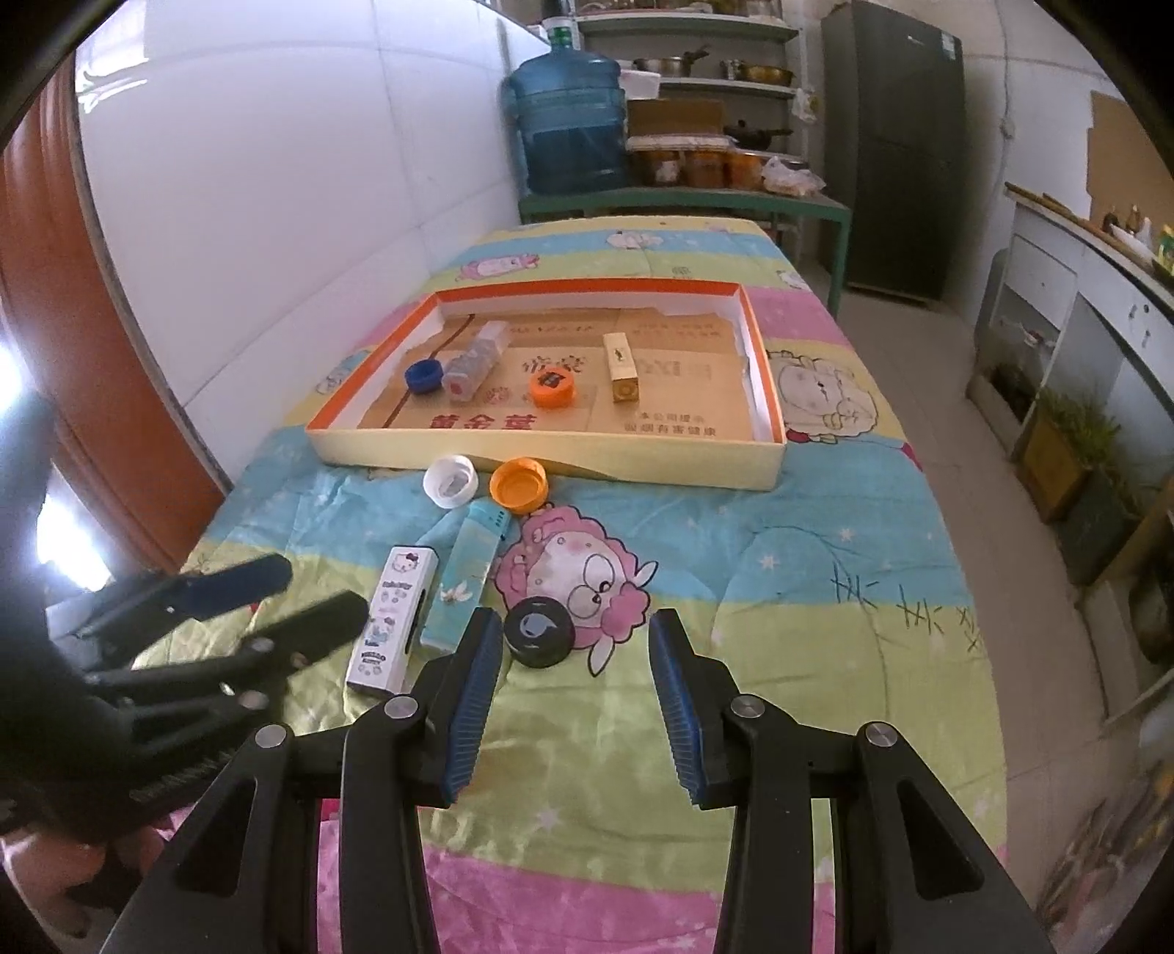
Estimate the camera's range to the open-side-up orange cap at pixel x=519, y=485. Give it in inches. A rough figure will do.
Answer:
10 in
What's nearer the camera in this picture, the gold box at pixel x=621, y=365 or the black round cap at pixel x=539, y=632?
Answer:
The black round cap
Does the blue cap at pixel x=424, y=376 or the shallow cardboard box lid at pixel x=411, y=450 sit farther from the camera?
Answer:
The blue cap
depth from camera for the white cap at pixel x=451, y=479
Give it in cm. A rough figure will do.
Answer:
25 cm
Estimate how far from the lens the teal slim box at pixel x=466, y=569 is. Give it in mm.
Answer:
207 mm
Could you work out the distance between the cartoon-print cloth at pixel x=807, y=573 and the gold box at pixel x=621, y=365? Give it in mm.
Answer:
176 mm
